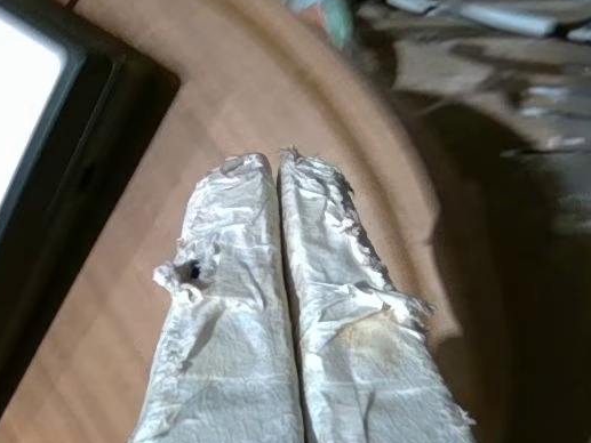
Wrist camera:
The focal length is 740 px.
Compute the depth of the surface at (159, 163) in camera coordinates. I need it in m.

The camera is 0.272 meters from the surface at (159, 163).

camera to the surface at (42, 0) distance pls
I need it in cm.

Roughly 23.9 centimeters.

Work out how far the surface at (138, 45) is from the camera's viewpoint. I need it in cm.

I'd estimate 27.6 centimeters.

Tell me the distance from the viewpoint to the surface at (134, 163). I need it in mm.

The camera is 274 millimeters from the surface at (134, 163).

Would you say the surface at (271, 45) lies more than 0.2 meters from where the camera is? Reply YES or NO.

YES.

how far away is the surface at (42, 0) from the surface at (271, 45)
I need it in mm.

It comes to 79 millimeters.

